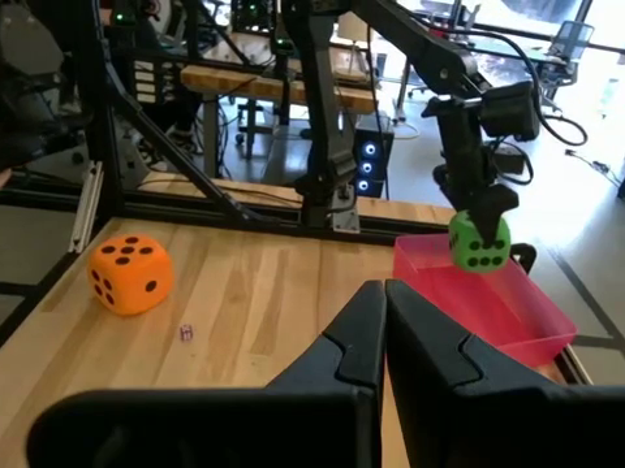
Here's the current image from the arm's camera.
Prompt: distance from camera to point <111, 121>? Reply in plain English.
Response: The range from the camera to point <111, 121> is 691mm.

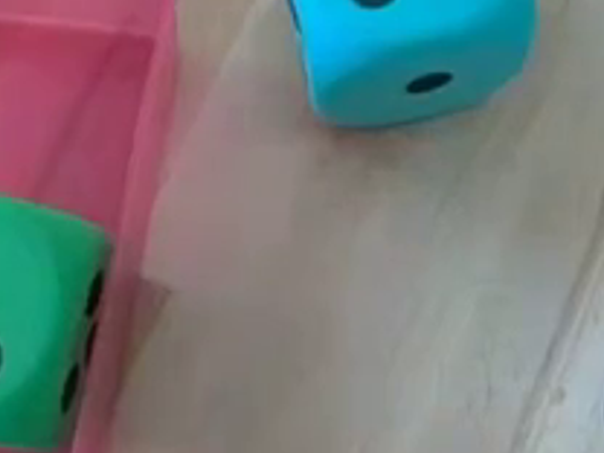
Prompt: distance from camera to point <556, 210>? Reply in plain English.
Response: The range from the camera to point <556, 210> is 377mm.

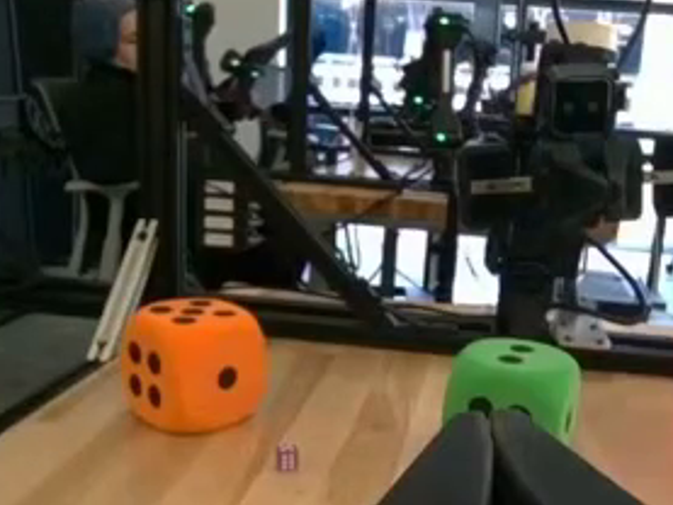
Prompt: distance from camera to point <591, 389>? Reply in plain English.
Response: The range from the camera to point <591, 389> is 689mm.

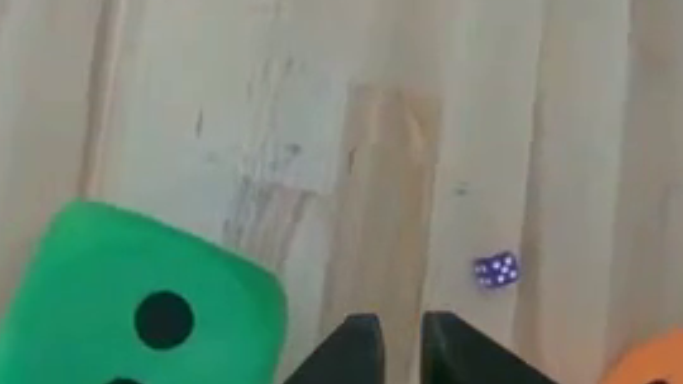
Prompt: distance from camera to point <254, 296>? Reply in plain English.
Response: The range from the camera to point <254, 296> is 246mm.

